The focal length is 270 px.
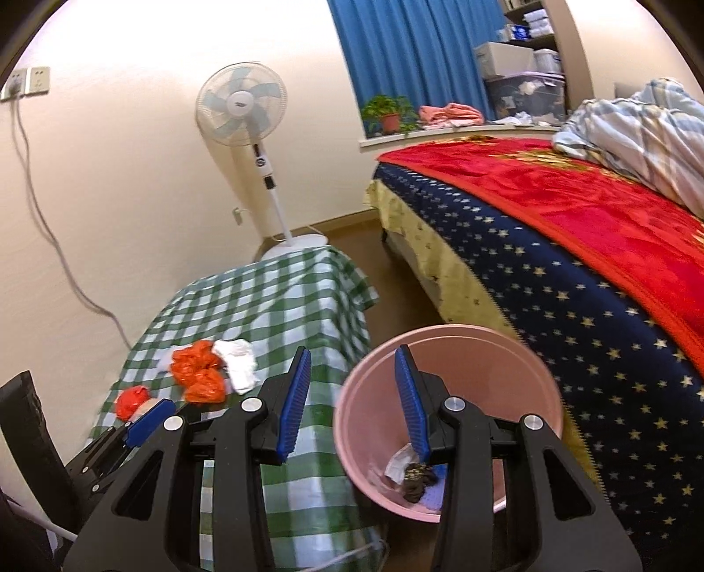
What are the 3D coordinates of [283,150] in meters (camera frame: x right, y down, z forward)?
(-0.388, -0.791, 1.366)

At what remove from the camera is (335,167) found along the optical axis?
1.474 metres

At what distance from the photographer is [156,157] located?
2.111 ft

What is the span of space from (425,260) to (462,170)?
0.735 feet

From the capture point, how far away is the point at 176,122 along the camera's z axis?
0.757 metres

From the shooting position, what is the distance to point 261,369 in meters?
0.344

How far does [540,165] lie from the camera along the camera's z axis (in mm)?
426

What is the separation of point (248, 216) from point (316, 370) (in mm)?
1388

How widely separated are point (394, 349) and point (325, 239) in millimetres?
1229

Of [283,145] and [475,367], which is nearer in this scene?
[475,367]

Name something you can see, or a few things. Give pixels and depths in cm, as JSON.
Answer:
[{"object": "white scrap", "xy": [398, 461], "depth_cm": 38.1}, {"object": "pink bin", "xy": [505, 365], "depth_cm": 30.0}]

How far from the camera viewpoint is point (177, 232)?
2.456 feet

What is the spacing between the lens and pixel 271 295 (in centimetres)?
50.5

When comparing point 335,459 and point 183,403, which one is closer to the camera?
point 335,459

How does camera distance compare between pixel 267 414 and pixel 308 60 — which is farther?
pixel 308 60

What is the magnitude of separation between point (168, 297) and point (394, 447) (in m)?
0.690

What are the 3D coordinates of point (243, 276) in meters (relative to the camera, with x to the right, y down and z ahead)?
(-0.252, -0.028, 0.600)

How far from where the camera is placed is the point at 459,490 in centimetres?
4.6
